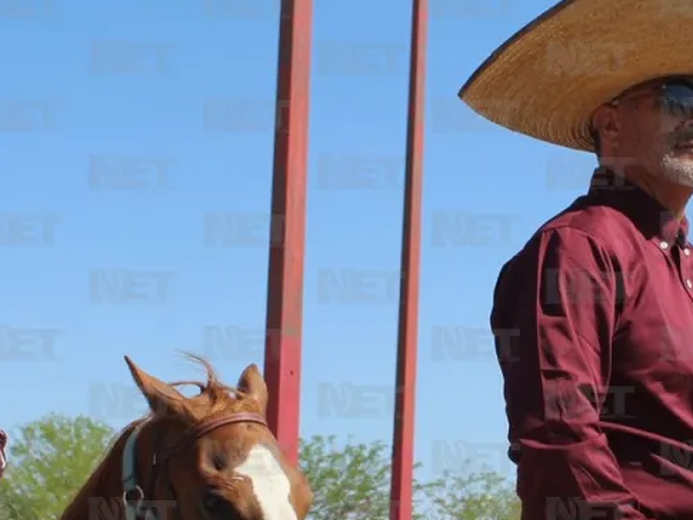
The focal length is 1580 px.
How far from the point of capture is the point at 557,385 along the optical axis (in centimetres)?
338

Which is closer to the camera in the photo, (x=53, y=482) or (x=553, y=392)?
(x=553, y=392)

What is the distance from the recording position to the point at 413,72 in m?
15.6

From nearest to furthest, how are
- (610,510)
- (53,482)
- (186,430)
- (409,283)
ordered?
(610,510)
(186,430)
(409,283)
(53,482)

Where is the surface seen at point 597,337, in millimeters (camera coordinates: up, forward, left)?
(-173, 3510, -564)

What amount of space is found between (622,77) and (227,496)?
2.03 metres

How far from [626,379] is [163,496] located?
7.44ft

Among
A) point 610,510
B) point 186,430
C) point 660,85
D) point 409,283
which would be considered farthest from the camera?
point 409,283

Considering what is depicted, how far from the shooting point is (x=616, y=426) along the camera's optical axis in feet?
11.5

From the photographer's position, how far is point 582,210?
12.2ft

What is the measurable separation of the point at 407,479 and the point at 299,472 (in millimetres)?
8466

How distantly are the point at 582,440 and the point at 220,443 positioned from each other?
227 cm

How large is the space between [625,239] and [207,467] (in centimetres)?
214

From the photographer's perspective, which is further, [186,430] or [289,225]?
[289,225]

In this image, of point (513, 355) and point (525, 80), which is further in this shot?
point (525, 80)

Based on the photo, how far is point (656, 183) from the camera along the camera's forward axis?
12.7 feet

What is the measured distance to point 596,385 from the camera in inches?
135

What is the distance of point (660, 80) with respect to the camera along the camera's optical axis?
398 centimetres

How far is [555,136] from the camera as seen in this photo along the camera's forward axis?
4.45 meters

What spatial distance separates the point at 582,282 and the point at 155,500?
2.33m

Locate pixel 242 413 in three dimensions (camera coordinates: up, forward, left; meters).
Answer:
(-0.54, 5.59, 0.36)

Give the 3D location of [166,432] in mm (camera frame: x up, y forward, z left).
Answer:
(-600, 5566, 621)

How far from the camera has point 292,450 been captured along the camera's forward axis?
7993mm
